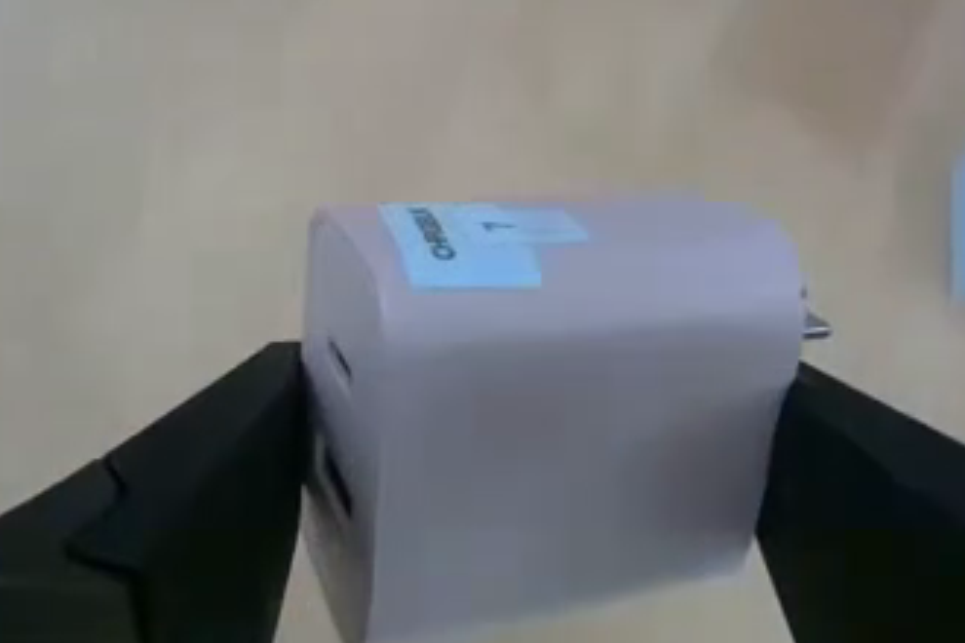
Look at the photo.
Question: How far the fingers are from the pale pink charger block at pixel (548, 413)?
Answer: 2.6 cm

